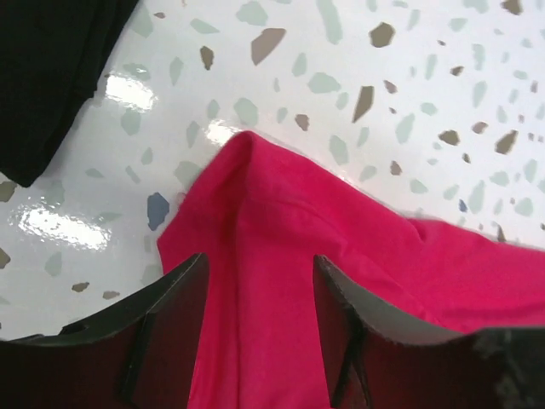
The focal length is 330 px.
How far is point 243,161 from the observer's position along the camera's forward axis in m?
0.192

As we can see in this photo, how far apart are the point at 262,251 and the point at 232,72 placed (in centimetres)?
10.7

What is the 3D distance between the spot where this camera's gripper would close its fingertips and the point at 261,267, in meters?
0.058

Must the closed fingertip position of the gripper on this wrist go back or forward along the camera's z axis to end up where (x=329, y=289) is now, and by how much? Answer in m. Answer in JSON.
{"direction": "back", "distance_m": 0.042}

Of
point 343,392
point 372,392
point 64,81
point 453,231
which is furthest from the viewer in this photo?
point 453,231

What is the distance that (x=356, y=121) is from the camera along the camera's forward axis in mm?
221

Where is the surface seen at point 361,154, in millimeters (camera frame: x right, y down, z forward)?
(57, -36, 227)

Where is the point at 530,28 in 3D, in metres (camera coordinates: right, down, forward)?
(0.194, -0.137, 0.253)

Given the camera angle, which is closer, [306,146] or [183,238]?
[183,238]

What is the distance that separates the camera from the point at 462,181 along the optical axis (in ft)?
0.847

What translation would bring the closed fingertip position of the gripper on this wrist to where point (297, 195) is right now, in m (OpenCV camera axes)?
(0.020, -0.031, 0.051)

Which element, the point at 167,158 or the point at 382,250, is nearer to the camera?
the point at 167,158

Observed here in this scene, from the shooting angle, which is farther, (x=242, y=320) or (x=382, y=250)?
(x=382, y=250)

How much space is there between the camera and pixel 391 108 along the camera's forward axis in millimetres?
228

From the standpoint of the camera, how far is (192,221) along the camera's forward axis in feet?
0.624

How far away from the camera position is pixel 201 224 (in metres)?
0.192

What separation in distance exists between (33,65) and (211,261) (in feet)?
0.423

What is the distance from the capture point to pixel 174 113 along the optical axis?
186 millimetres

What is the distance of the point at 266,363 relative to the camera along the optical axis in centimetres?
21.8

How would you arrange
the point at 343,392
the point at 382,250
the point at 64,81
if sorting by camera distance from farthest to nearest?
the point at 382,250
the point at 64,81
the point at 343,392

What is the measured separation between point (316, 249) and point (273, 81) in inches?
4.19

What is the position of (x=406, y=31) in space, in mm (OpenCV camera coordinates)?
(87, -119, 221)

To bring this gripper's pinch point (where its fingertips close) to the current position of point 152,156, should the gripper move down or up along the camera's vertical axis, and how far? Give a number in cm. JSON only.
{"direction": "up", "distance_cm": 5.3}

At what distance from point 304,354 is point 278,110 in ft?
0.536

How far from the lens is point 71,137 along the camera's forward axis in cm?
17.2

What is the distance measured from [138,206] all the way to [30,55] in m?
0.085

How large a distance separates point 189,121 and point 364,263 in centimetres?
14.4
